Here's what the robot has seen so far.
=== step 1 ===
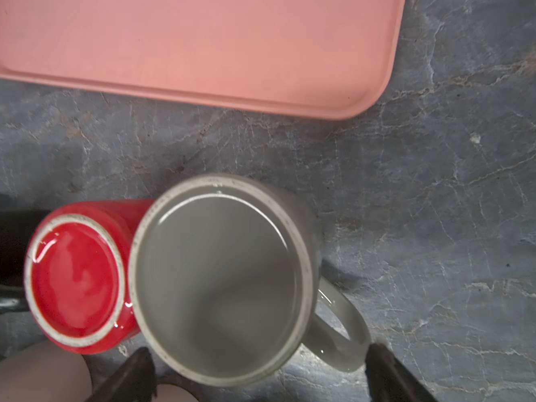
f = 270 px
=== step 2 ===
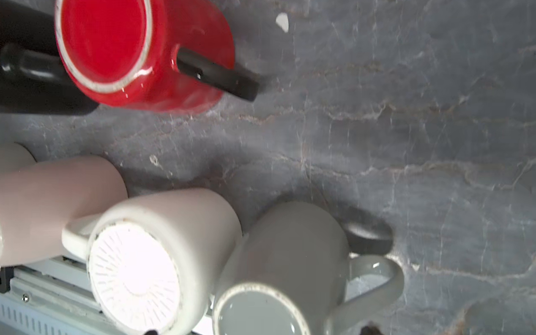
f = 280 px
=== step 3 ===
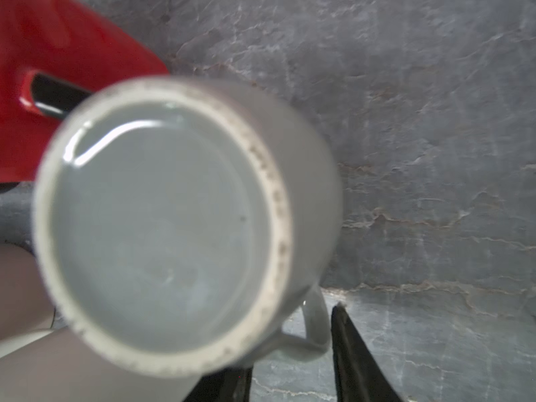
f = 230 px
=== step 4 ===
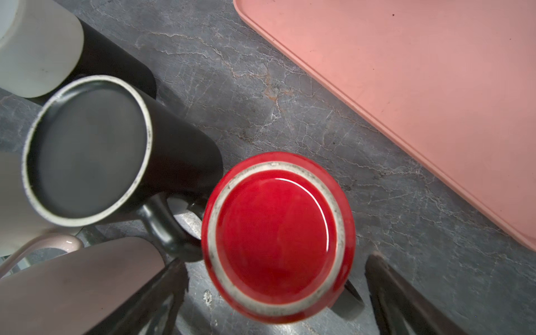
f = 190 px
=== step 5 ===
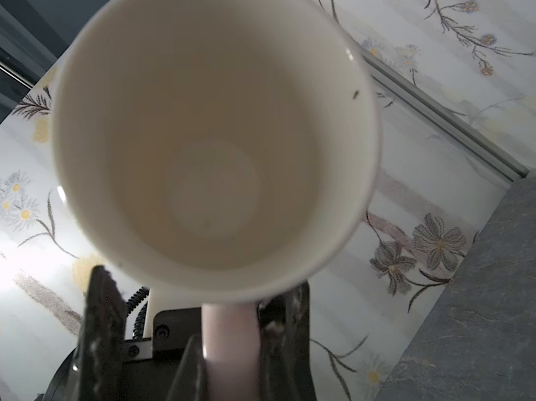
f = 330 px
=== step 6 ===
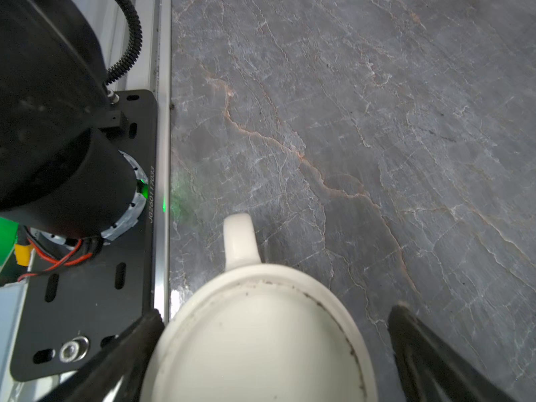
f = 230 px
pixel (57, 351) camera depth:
13.8 centimetres
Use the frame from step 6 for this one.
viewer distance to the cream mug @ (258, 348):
8.1 centimetres
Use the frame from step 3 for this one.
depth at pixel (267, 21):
13.4 centimetres
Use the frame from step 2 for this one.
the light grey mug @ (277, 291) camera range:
13.3 centimetres
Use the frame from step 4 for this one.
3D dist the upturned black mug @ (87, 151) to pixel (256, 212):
9.9 centimetres
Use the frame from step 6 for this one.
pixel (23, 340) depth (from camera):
14.0 centimetres
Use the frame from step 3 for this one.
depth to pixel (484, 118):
11.0 centimetres
